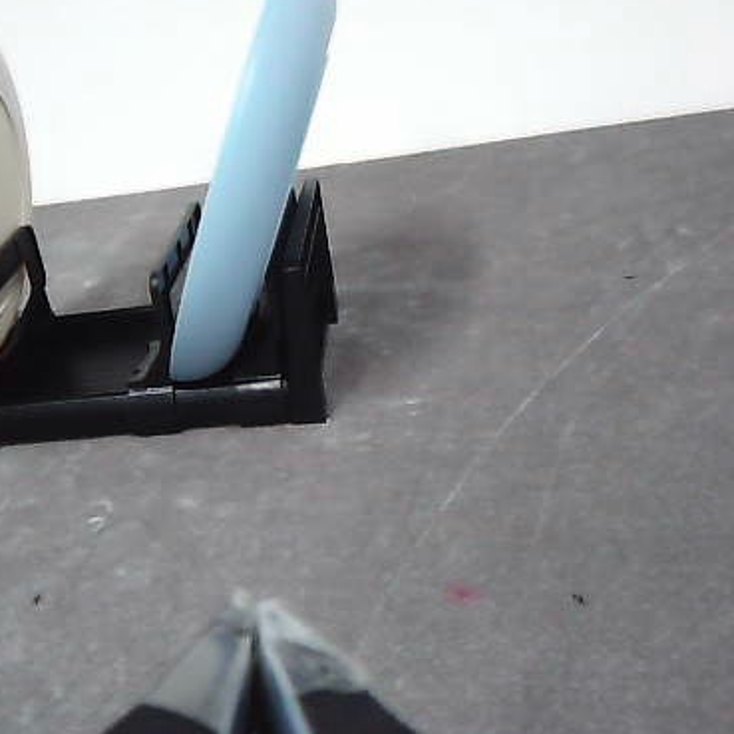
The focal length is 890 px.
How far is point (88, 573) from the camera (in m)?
0.351
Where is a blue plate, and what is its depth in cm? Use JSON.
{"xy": [283, 74], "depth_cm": 32.0}
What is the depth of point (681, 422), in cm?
36.2
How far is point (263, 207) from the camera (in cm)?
33.8
